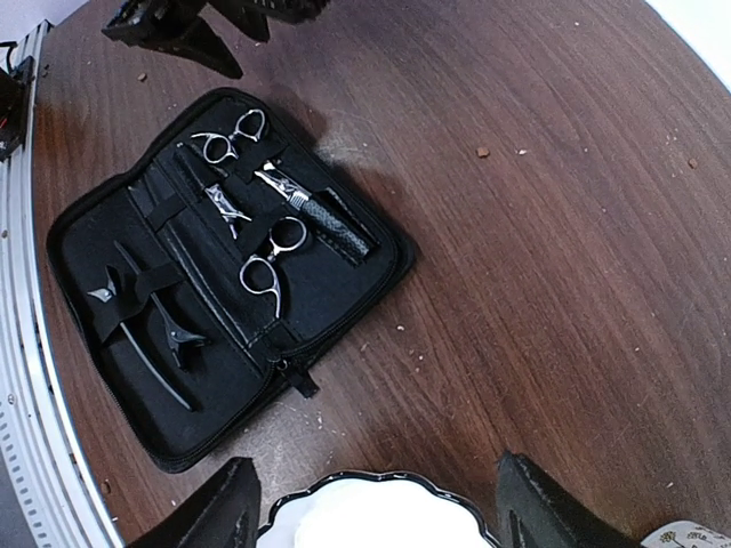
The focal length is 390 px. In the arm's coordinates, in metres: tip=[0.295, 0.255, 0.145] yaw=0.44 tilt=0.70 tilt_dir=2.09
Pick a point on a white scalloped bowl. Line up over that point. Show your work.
White scalloped bowl: at (351, 508)
Where the gripper would land: (392, 425)
Offset right in the image ~ -0.022 m
Offset up in the image ~ -0.045 m
Image right, in the arm's axes = (cos(yaw), sin(yaw)) = (cos(0.44), sin(0.44)) = (0.905, 0.426)
Image up, in the arm's axes = (-sin(yaw), cos(yaw)) = (-0.426, 0.905)
Move = offset right * image right + offset up * image up = -0.022 * (0.905, 0.426) + (-0.045) * (-0.426, 0.905) = (-0.001, -0.050) m
Target = tip + move = (0.295, 0.255) + (-0.001, -0.050) = (0.294, 0.205) m
Distance to move = sqrt((-0.001)**2 + (-0.050)**2) = 0.050 m
Lined up already (within 0.02 m)? 0.050 >= 0.02, so no
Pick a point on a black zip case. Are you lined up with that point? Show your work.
Black zip case: at (194, 351)
Where the gripper would land: (392, 425)
Offset right in the image ~ -0.122 m
Offset up in the image ~ 0.043 m
Image right, in the arm's axes = (cos(yaw), sin(yaw)) = (cos(0.44), sin(0.44)) = (0.905, 0.426)
Image up, in the arm's axes = (-sin(yaw), cos(yaw)) = (-0.426, 0.905)
Move = offset right * image right + offset up * image up = -0.122 * (0.905, 0.426) + 0.043 * (-0.426, 0.905) = (-0.129, -0.013) m
Target = tip + move = (0.295, 0.255) + (-0.129, -0.013) = (0.166, 0.242) m
Distance to move = sqrt((-0.129)**2 + (-0.013)**2) = 0.130 m
Lined up (within 0.02 m)? 0.130 >= 0.02, so no
